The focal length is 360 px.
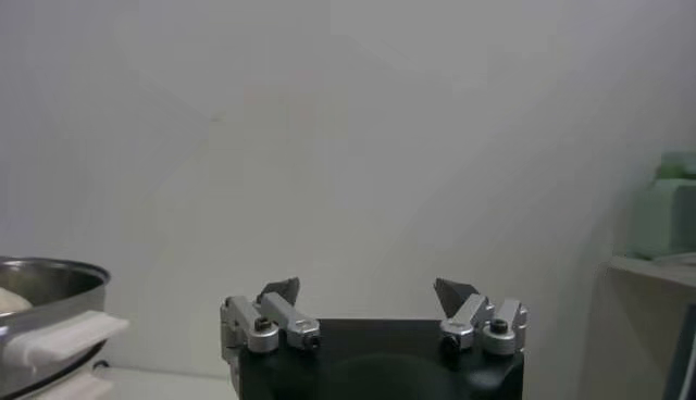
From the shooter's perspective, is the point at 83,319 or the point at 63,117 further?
the point at 63,117

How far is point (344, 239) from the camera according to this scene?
621 mm

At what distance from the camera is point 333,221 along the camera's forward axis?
0.622 metres

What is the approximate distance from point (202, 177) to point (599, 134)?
68.3 centimetres

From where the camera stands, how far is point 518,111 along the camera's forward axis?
592mm

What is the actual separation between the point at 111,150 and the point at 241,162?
9.71 inches

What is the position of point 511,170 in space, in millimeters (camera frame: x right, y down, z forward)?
(268, -53, 596)

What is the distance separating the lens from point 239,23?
63.1cm

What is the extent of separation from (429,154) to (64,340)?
522mm

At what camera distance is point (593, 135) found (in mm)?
583

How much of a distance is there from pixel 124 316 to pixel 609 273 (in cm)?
85.0

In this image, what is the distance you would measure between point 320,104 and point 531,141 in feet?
1.189

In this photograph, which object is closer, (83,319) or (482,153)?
(83,319)

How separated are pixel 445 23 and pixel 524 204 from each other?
333mm

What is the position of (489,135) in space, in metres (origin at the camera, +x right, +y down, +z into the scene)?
(0.232, -0.111, 0.597)

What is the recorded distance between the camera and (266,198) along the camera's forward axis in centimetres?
63.2

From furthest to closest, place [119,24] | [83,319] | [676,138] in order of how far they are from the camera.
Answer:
1. [119,24]
2. [676,138]
3. [83,319]

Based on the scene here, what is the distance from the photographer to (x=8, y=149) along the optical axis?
2.159 feet

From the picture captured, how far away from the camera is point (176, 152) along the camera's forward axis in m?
0.641

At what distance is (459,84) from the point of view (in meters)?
0.598

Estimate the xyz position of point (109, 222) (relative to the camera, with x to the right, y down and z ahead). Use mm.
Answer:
(-445, 38, 648)

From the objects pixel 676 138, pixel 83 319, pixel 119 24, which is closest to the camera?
pixel 83 319
